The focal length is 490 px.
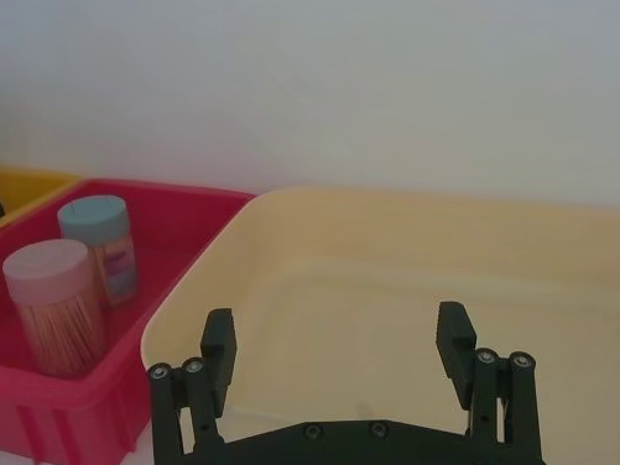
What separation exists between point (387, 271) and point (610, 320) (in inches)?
7.10

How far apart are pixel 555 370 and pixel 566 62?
0.23 m

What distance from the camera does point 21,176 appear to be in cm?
48.4

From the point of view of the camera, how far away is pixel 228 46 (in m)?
0.41

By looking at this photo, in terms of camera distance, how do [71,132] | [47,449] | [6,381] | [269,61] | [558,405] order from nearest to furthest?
[6,381] < [47,449] < [558,405] < [269,61] < [71,132]

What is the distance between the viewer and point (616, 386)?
1.075 feet

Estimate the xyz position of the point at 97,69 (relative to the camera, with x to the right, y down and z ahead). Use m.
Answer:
(-0.196, -0.151, 0.444)

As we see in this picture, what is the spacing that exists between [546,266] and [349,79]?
227 mm

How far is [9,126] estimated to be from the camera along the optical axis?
1.618 feet

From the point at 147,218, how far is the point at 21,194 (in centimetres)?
14.1

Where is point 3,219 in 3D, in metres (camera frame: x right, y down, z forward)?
(-0.248, -0.011, 0.393)

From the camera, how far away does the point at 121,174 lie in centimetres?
48.8

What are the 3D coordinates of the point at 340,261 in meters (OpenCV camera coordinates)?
(0.028, 0.026, 0.446)

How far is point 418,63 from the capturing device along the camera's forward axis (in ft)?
1.25

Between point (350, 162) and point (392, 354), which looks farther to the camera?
point (350, 162)

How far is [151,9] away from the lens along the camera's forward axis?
40.8 cm

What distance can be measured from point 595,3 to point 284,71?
0.780 feet

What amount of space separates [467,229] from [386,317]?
0.334ft

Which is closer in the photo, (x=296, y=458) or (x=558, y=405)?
(x=296, y=458)

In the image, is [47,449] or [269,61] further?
[269,61]

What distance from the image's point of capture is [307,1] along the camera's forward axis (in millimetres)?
378

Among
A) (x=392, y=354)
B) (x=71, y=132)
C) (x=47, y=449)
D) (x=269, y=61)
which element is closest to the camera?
(x=47, y=449)

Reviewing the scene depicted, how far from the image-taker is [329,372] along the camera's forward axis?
0.34 m
